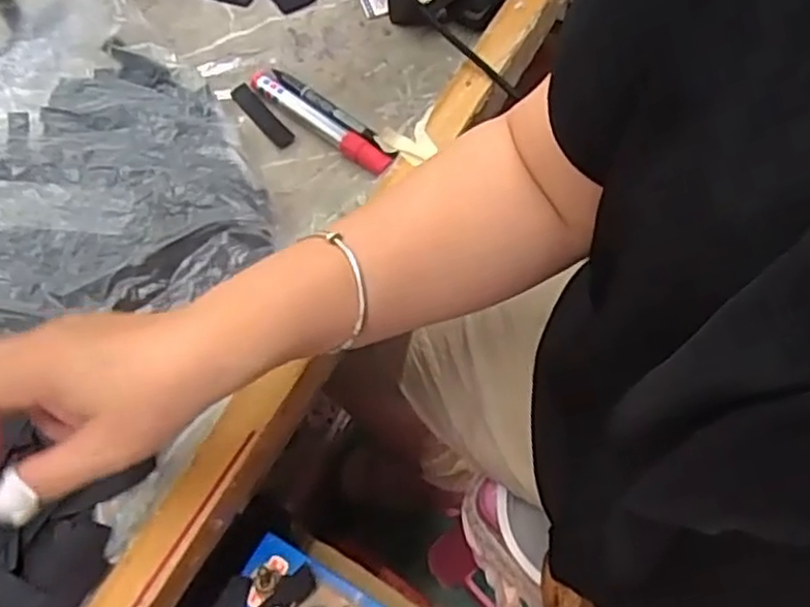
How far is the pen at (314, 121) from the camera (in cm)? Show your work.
Opposite edges: (258, 71), (389, 167)
Real size across the view ≈ 11.8 cm
Size in pixels = √((389 − 258)² + (167 − 71)²) = 162 px
Focal length ≈ 740 px
Distance = focal length × real size / size in pixels = 740 × 11.8 / 162 = 53.9 cm
